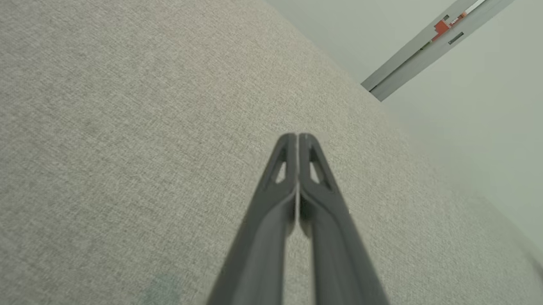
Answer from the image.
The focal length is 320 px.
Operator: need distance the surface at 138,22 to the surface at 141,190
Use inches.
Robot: 5.6 inches.
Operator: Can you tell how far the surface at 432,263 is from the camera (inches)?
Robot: 11.5 inches.
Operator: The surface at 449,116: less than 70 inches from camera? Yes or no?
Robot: Yes.
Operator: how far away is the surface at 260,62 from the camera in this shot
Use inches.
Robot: 11.9 inches.
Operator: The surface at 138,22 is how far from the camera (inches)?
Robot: 9.4 inches.
